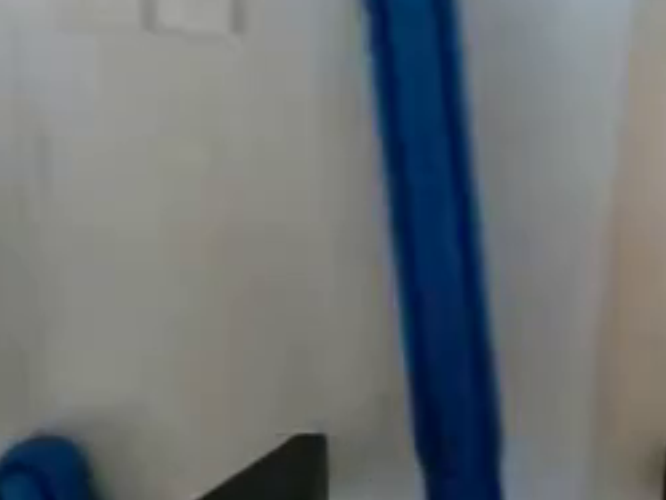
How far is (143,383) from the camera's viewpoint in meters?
0.115

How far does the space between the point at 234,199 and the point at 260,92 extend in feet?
0.044

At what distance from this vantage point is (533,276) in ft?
0.352

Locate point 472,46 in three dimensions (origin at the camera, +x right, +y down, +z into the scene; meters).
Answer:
(0.017, -0.024, 0.104)

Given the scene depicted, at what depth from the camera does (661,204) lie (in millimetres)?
104

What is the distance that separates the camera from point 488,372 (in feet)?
0.342

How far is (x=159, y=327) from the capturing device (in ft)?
0.372

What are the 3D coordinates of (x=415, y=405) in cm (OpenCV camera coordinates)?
(1.0, 1.9, 10.5)

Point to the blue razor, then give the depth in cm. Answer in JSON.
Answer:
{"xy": [442, 346], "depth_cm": 10.3}

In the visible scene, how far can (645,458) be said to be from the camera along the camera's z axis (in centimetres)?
11.0

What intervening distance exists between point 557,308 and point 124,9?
6.3 cm

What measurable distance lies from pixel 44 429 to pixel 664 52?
9.2 centimetres

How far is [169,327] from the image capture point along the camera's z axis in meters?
0.113

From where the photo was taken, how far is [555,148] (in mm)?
105

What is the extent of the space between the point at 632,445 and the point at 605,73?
0.048m
